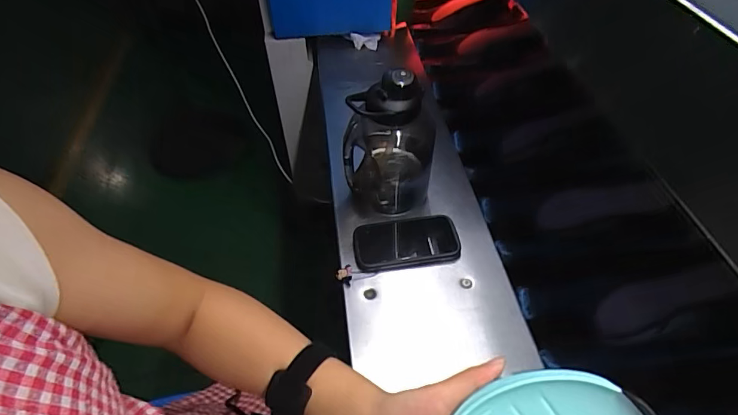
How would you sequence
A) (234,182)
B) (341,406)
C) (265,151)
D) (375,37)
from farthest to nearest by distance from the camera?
(234,182)
(265,151)
(375,37)
(341,406)

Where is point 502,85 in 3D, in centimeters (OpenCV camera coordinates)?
(30.4, -27.7, 97.4)

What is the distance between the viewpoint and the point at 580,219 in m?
0.71

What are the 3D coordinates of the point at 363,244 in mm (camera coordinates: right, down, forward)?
(-9, 57, 660)

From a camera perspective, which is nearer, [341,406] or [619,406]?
[619,406]

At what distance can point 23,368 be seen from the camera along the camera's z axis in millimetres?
195

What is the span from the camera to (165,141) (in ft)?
5.96

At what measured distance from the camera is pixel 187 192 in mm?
1834

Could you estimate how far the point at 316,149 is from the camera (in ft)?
4.48

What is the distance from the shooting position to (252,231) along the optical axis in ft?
6.03

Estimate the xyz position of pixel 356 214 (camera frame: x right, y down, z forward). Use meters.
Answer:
(-0.021, 0.011, 0.702)

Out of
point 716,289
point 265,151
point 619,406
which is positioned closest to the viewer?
point 619,406

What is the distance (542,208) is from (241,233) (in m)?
1.39

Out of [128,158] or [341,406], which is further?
[128,158]

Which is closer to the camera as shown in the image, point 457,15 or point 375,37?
point 375,37

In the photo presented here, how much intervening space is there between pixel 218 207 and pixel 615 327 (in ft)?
5.18

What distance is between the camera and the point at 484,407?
0.934 feet

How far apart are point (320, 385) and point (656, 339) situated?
1.647 ft

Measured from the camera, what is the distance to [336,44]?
1086mm

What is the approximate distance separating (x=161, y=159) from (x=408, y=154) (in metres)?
1.48

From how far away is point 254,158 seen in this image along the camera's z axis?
162.7 cm

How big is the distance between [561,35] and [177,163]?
1.52m

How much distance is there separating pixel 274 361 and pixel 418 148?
1.454 feet
